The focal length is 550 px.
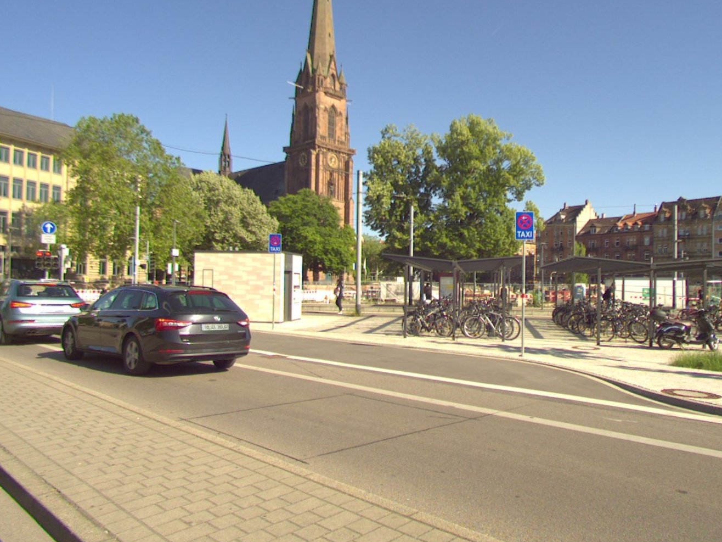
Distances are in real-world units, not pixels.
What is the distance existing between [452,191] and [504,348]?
45583mm

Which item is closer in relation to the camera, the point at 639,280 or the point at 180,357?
the point at 180,357

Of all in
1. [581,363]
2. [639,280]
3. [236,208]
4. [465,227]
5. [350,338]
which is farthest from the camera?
[236,208]

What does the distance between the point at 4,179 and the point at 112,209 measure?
22.2 metres

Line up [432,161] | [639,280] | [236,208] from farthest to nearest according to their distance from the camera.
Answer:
1. [236,208]
2. [432,161]
3. [639,280]

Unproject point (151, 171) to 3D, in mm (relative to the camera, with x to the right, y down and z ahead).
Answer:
(-23843, -11209, 65870)

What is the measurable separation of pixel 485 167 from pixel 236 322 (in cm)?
5476

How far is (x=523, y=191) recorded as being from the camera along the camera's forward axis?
198 ft

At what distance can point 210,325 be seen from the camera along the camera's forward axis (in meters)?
9.38

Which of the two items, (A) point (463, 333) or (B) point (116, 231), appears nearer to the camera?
(A) point (463, 333)

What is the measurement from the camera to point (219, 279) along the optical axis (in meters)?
23.1

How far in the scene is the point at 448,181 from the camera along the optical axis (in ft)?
194

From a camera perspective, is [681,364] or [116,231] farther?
[116,231]

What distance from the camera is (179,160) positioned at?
68.8 metres

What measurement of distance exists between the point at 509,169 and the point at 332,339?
158 feet

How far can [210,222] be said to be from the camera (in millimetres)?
71985

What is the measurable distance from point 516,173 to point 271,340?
4682 centimetres

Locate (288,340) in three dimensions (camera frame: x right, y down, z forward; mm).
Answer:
(-2035, 1959, 16096)

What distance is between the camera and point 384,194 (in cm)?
5981

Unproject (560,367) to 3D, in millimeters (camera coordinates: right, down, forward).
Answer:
(3869, 1810, 10286)

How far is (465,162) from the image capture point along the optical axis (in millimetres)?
59666

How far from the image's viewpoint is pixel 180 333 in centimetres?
894

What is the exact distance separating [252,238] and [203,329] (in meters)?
66.5
